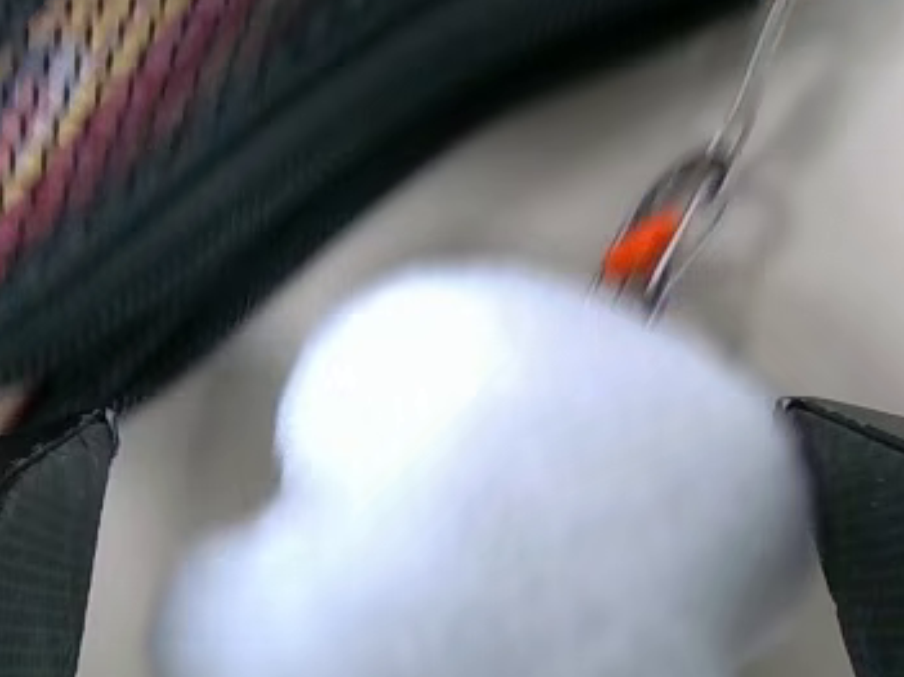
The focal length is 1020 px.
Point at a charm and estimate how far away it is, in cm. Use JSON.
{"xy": [495, 590], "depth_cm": 8.3}
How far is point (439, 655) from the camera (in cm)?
8.2
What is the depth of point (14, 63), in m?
0.124
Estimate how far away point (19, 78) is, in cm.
12.3
